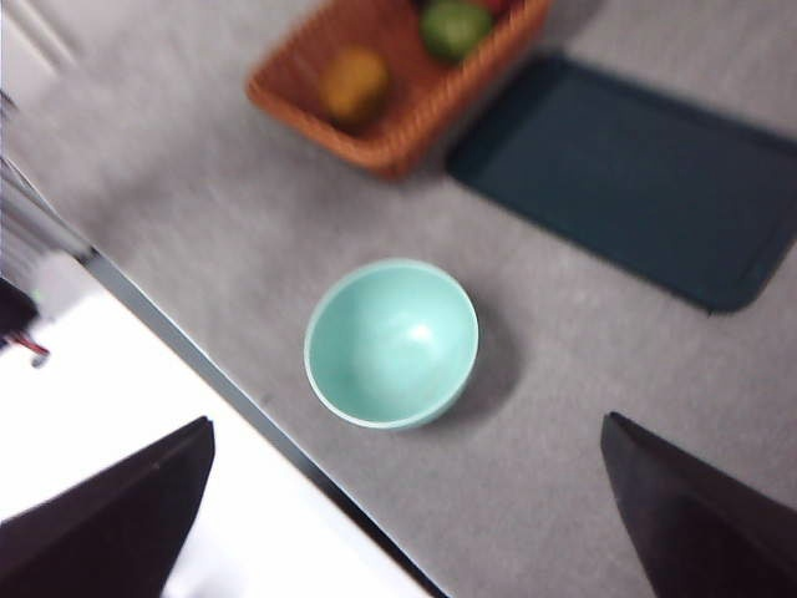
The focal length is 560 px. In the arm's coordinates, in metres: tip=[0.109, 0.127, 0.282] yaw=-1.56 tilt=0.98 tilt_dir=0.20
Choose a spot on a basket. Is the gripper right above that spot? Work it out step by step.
Basket: at (402, 140)
Going straight down, the gripper lands at: (522, 584)
Offset right in the image ≈ -0.056 m
Offset up in the image ≈ 0.309 m
Image right, in the arm's axes = (cos(yaw), sin(yaw)) = (cos(-1.56), sin(-1.56)) = (0.011, -1.000)
Image up, in the arm's axes = (-sin(yaw), cos(yaw)) = (1.000, 0.011)
Move = offset right × image right + offset up × image up = -0.056 × (0.011, -1.000) + 0.309 × (1.000, 0.011) = (0.308, 0.059) m
New position = tip + move = (0.109, 0.127) + (0.308, 0.059) = (0.417, 0.186) m
Distance to move = √(0.308² + 0.059²) = 0.314 m
Lined up (within 0.02 m)? 0.314 ≥ 0.02, so no
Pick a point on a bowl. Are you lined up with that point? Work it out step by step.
Bowl: at (391, 339)
Going straight down, the gripper lands at: (522, 584)
Offset right in the image ≈ -0.080 m
Offset up in the image ≈ 0.167 m
Image right, in the arm's axes = (cos(yaw), sin(yaw)) = (cos(-1.56), sin(-1.56)) = (0.011, -1.000)
Image up, in the arm's axes = (-sin(yaw), cos(yaw)) = (1.000, 0.011)
Move = offset right × image right + offset up × image up = -0.080 × (0.011, -1.000) + 0.167 × (1.000, 0.011) = (0.166, 0.082) m
New position = tip + move = (0.109, 0.127) + (0.166, 0.082) = (0.275, 0.209) m
Distance to move = √(0.166² + 0.082²) = 0.185 m
Lined up (within 0.02 m)? 0.185 ≥ 0.02, so no
